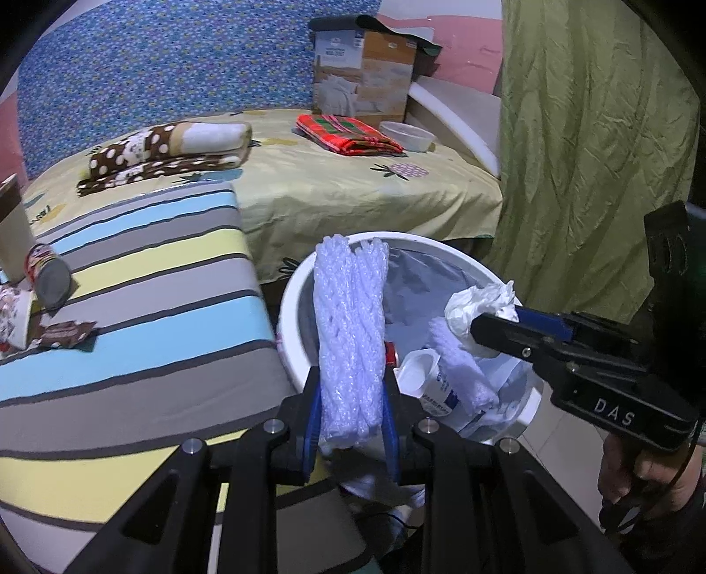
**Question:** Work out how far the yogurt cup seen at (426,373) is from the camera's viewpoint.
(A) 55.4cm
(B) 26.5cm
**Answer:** (B) 26.5cm

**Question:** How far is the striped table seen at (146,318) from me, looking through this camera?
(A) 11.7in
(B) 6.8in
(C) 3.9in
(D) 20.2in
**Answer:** (B) 6.8in

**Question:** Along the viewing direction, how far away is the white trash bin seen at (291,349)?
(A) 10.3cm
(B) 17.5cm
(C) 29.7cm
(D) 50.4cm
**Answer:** (B) 17.5cm

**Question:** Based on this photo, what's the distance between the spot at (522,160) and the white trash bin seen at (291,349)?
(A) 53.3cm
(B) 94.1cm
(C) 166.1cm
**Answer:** (B) 94.1cm

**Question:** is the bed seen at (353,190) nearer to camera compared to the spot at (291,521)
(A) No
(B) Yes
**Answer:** (A) No

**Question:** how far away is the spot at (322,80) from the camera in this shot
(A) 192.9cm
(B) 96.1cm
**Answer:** (B) 96.1cm

